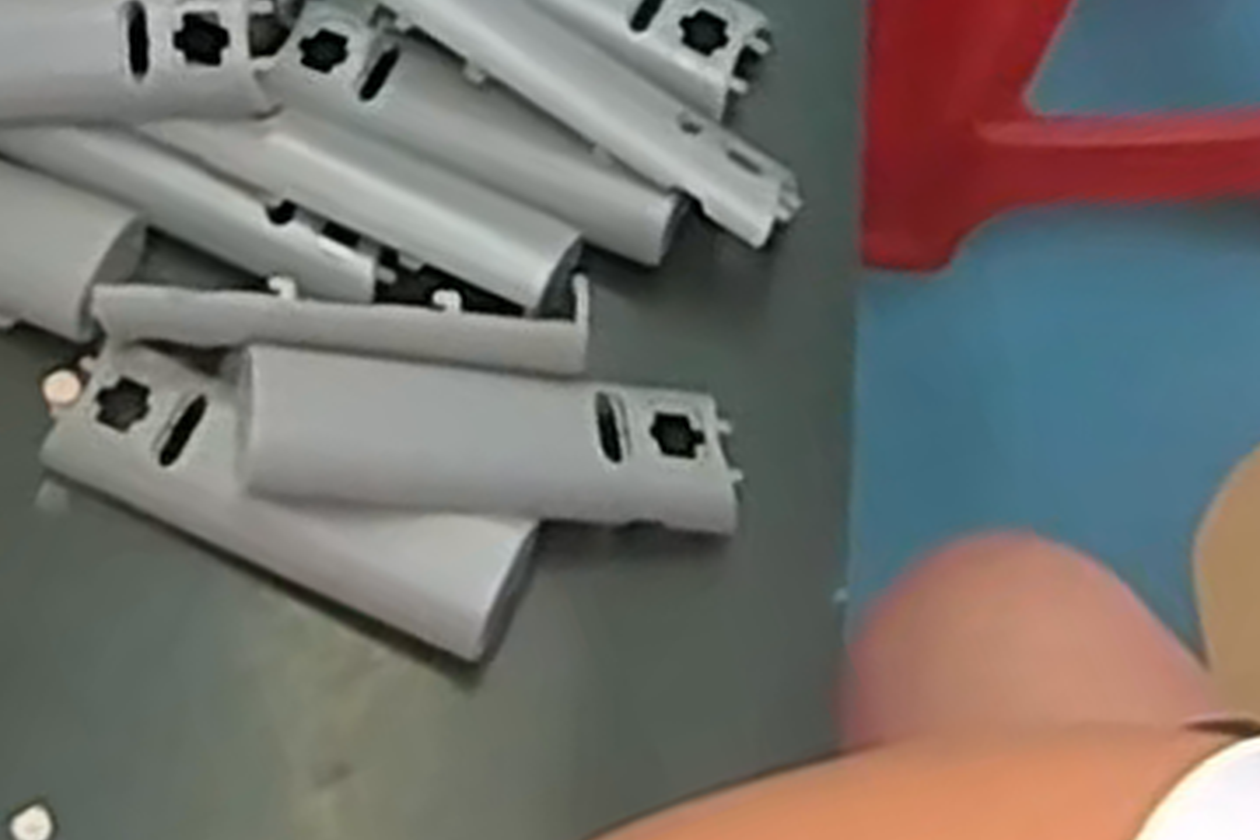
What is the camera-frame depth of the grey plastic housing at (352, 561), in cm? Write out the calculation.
Opposite edges: (70, 400), (510, 605)
Physical size across the view: about 10.2 cm
Size in the image = sqrt((510 - 70)^2 + (605 - 400)^2) = 485 px
Focal length: about 1990 px
Distance = focal length * physical size / size in the image = 1990 * 10.2 / 485 = 41.9 cm
